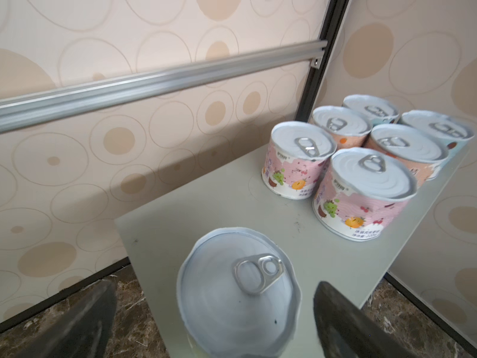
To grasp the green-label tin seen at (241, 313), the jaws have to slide right.
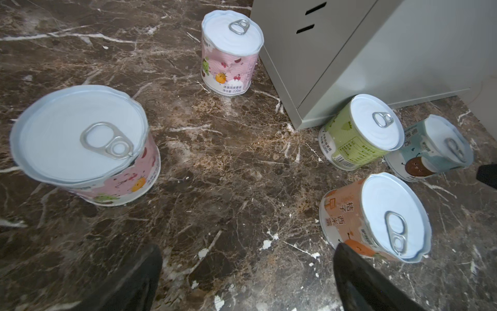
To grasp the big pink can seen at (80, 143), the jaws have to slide left.
